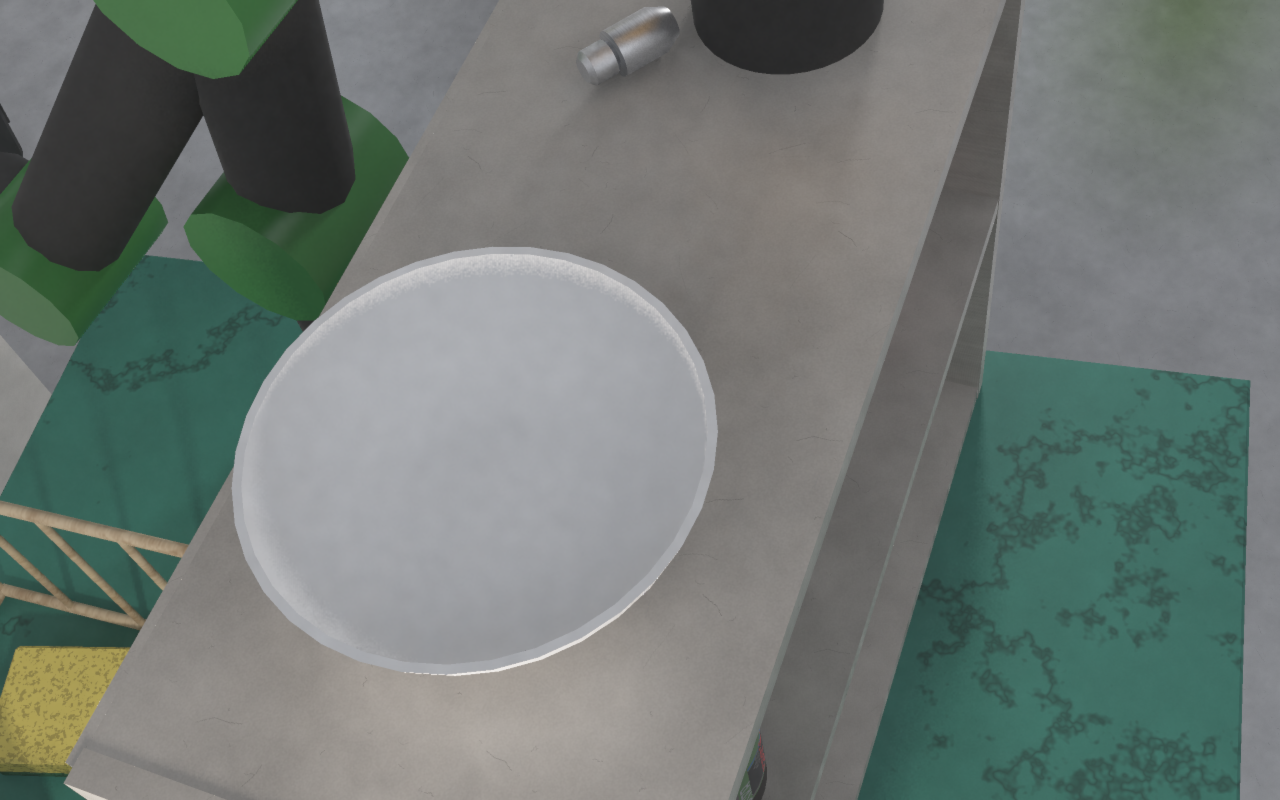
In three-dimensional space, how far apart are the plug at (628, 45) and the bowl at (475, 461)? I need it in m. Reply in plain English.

Straight-line distance, the plug at (628, 45) to the bowl at (475, 461): 0.181 metres.

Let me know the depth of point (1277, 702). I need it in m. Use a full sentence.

Measured from the camera, point (1277, 702) is 1.555 metres away.

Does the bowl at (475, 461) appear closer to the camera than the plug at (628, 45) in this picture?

Yes

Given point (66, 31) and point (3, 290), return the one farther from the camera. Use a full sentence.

Seen from the camera, of point (66, 31) and point (3, 290) the further one is point (66, 31).

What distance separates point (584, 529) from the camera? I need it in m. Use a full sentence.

Seen from the camera, point (584, 529) lies at a depth of 0.470 metres.

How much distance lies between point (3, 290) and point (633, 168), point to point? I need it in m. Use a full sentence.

Measured in 3D, the distance from point (3, 290) to point (633, 168) is 0.499 metres.

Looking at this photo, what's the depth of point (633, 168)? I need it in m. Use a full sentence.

Point (633, 168) has a depth from the camera of 0.554 metres.

